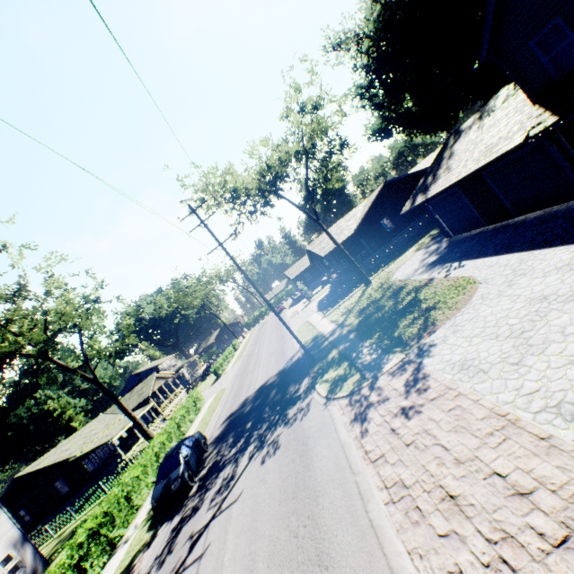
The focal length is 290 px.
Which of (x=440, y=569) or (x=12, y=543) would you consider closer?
(x=440, y=569)

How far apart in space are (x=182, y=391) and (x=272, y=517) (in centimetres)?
4874

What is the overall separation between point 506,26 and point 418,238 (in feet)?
65.3

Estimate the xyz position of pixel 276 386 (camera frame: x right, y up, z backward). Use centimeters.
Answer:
(-70, -645, -1864)

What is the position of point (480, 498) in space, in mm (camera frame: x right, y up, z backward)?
(3228, -3539, -4808)

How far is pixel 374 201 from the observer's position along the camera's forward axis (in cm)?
3287

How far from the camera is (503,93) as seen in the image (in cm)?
1575

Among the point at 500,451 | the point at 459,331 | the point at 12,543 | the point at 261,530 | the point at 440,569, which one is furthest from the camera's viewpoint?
the point at 12,543

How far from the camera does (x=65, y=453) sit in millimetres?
32416

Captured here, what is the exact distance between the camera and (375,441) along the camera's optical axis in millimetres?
7759

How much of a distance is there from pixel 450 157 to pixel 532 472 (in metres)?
18.5

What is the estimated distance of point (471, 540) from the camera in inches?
173

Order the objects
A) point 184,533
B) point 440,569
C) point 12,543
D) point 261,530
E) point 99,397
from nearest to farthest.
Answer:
1. point 440,569
2. point 261,530
3. point 184,533
4. point 12,543
5. point 99,397

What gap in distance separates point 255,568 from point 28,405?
2987 inches

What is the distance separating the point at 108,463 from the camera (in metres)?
33.2

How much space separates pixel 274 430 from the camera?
42.6ft

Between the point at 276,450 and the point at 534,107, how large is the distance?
1622 centimetres

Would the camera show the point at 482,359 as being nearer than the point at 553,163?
Yes

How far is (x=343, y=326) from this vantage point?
19.6m

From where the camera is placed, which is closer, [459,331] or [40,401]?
[459,331]

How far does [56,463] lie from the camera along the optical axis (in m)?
30.6

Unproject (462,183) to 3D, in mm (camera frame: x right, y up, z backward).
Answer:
(9996, 5911, -16427)

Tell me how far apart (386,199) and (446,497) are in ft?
105
